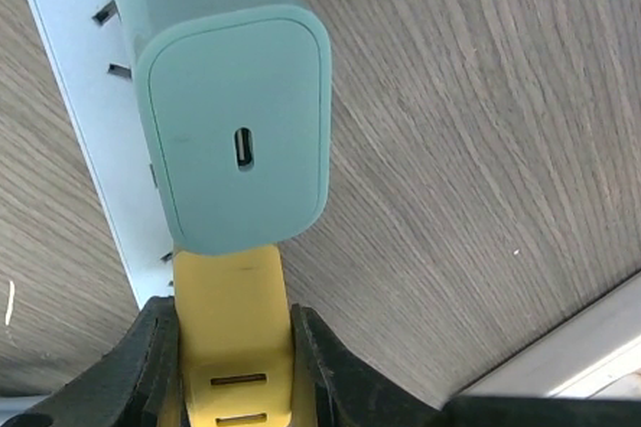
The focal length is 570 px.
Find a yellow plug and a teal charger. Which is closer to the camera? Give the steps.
Yellow plug: at (230, 297), depth ≈ 12.6 cm
Teal charger: at (230, 52), depth ≈ 8.2 cm
Depths: 8.2 < 12.6
Closer: teal charger
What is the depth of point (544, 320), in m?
0.293
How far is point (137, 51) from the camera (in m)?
0.084
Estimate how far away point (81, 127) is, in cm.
15.5
